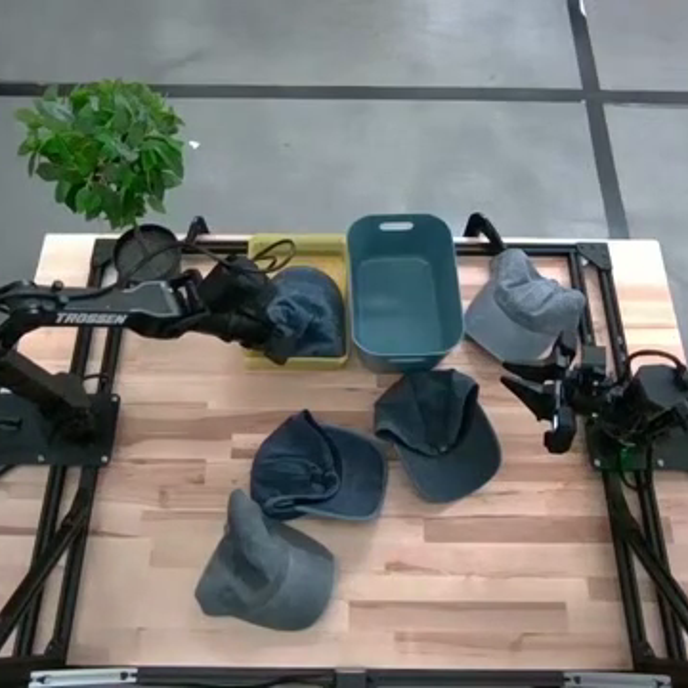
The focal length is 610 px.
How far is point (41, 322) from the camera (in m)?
0.708
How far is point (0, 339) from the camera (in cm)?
68.5
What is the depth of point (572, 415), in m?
0.800
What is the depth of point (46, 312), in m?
0.706
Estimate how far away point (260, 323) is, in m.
0.942
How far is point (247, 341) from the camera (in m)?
0.948
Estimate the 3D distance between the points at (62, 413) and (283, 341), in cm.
34.4
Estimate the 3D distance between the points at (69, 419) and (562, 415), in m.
0.707
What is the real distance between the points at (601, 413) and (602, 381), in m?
0.077
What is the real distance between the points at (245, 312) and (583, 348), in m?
0.486
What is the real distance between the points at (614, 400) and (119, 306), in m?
0.674
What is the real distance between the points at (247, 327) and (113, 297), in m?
0.213
